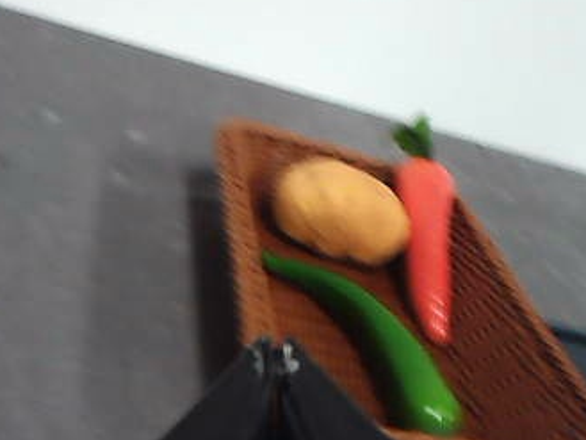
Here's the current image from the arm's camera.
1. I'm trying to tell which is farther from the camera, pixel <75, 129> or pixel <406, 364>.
I think pixel <75, 129>.
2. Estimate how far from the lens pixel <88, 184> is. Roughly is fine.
Somewhere near 53 centimetres.
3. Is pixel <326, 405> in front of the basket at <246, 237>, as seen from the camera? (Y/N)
Y
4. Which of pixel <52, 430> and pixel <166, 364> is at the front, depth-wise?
Pixel <52, 430> is the nearer one.
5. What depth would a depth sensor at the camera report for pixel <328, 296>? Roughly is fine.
The depth is 48 centimetres.
